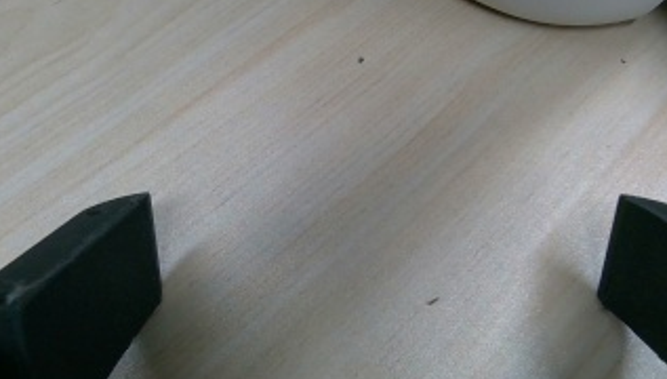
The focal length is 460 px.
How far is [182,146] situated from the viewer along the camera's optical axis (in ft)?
0.373

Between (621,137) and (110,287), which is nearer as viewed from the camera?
(110,287)

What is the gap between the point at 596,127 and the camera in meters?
0.114

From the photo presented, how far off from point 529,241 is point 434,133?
34mm

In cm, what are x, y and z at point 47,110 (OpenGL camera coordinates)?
(-7.5, 2.1, -11.9)

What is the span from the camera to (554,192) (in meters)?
0.107

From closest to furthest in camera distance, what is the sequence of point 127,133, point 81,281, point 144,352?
point 81,281 < point 144,352 < point 127,133

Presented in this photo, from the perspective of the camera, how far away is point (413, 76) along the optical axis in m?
0.122

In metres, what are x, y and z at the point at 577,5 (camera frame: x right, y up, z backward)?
(0.064, 0.048, -0.116)

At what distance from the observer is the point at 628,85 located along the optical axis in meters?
0.120

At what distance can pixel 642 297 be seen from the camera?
7.7cm

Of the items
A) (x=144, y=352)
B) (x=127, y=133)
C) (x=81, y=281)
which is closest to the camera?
(x=81, y=281)

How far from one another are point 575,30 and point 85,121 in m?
0.136

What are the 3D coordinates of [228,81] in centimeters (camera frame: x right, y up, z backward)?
(-2.8, 2.9, -12.2)

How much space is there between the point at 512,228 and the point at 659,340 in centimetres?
3.6

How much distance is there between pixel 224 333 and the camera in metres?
0.095

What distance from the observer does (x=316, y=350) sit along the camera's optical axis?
0.093 meters

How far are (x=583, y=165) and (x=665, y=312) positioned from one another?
0.046 m

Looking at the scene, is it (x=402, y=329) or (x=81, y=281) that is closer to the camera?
(x=81, y=281)

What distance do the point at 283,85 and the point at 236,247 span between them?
45 millimetres

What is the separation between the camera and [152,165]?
0.366 ft

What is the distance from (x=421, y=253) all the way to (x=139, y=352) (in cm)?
6.2

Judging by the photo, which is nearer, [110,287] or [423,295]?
[110,287]
